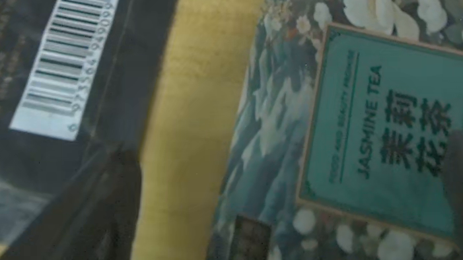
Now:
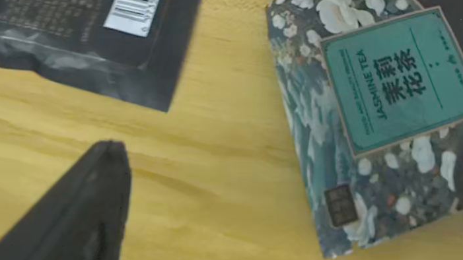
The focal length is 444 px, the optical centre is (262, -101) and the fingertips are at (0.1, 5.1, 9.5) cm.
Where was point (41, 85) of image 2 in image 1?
out of view
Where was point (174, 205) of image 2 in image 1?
out of view
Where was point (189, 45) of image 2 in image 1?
[143, 150]
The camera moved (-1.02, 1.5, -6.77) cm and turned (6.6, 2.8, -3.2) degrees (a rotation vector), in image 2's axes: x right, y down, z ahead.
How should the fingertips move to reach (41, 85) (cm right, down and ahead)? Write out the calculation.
Match in image 1: out of view, so can't triangulate
Estimated depth ≈ 15.5 cm
Right of the camera ≈ -7.8 cm
Down from the camera ≈ 6.1 cm
Offset = (right, down, depth) − fingertips = (-7.8, 6.1, 15.5) − (0.1, 5.1, 9.5) = (-7.9, 1.0, 6.0) cm
If I closed now, would that point be between the fingertips? no
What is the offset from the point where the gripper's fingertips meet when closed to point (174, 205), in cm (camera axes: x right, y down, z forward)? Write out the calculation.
Match in image 1: out of view, so can't triangulate
Estimated depth ≈ 13.7 cm
Right of the camera ≈ -2.8 cm
Down from the camera ≈ 8.9 cm
Offset = (right, down, depth) − fingertips = (-2.8, 8.9, 13.7) − (0.1, 5.1, 9.5) = (-2.9, 3.8, 4.2) cm
If I closed now, would that point be between the fingertips? no
